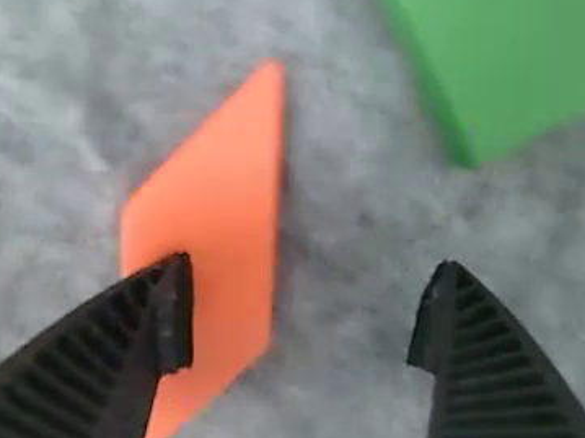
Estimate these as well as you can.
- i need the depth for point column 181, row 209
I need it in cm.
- Approximately 12.1 cm.
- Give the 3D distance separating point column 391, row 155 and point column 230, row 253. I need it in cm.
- approx 3.3 cm
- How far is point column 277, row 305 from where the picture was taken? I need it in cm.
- Looks like 13.2 cm.
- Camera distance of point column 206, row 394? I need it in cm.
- Estimated at 13.1 cm.
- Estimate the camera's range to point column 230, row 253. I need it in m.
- The camera is 0.124 m from point column 230, row 253.
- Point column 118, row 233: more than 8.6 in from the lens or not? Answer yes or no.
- no
